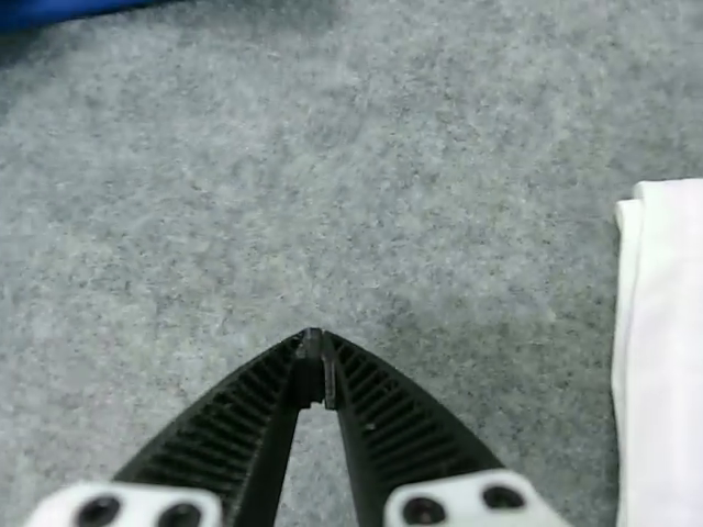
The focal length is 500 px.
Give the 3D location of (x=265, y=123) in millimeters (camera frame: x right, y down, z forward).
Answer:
(-25, -45, 168)

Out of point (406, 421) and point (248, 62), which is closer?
point (406, 421)

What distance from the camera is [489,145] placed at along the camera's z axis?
0.527ft

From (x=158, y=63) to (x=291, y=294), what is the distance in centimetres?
9.4

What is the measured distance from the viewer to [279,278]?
0.161 m

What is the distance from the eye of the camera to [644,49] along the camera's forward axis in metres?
0.160

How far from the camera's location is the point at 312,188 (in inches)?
6.45

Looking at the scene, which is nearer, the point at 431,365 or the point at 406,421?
the point at 406,421

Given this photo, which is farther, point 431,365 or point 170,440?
point 431,365

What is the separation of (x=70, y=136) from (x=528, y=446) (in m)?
0.180

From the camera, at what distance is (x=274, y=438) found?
9.7 cm

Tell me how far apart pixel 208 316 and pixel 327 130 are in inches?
2.86

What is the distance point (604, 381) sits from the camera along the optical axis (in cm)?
14.9

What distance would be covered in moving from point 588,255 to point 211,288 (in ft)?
0.388

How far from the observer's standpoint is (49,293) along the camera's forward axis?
167 millimetres

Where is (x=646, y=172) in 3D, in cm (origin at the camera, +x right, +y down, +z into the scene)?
(9.5, -2.6, 15.5)

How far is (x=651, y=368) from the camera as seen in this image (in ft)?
0.483

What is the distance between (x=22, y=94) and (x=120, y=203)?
0.185 ft

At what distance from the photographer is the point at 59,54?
0.179m

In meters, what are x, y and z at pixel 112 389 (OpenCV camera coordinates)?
(-0.073, 0.042, 0.160)
